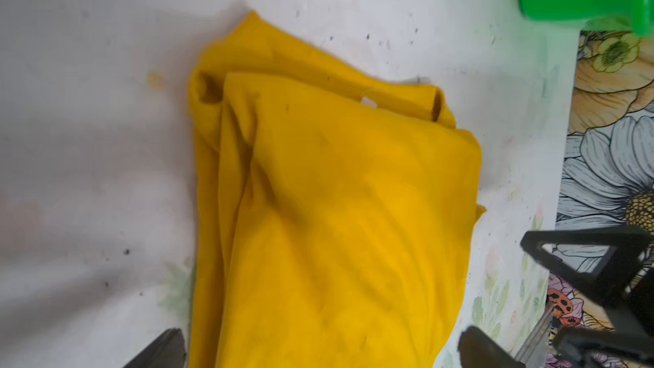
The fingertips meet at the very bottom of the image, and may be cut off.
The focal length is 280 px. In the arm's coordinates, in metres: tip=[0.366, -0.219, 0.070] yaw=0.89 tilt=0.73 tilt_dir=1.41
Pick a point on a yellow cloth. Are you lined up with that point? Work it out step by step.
Yellow cloth: at (340, 210)
Where the gripper would land if it went straight down: (275, 308)
Gap right in the image ~ 0.033 m
Gap up in the image ~ 0.034 m
Image right, in the arm's axes = (cos(yaw), sin(yaw)) = (cos(0.89), sin(0.89)) = (0.629, 0.777)
Image up, in the arm's axes = (-sin(yaw), cos(yaw)) = (-0.777, 0.629)
Move = gap right * image right + gap up * image up = 0.033 * (0.629, 0.777) + 0.034 * (-0.777, 0.629) = (-0.006, 0.047) m
Goal = tip + move = (0.366, -0.219) + (-0.006, 0.047) = (0.360, -0.172) m
Distance to move = sqrt((-0.006)**2 + 0.047**2) = 0.047 m
Lined up (within 0.02 m)? 0.047 >= 0.02, so no
